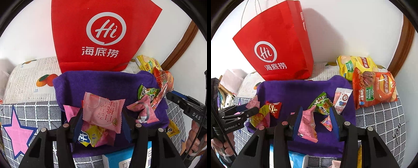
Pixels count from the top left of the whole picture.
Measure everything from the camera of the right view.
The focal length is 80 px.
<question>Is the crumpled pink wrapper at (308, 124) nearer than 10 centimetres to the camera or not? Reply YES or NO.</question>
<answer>NO</answer>
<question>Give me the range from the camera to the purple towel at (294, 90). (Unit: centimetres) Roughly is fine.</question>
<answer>Around 26 centimetres</answer>
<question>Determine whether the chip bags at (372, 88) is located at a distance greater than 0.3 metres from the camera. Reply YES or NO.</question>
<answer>NO</answer>
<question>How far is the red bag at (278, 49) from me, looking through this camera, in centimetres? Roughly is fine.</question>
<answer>Around 18 centimetres</answer>
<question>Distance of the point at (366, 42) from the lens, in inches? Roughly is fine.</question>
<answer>Around 10 inches</answer>
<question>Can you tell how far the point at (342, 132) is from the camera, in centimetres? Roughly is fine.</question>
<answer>Around 7 centimetres</answer>
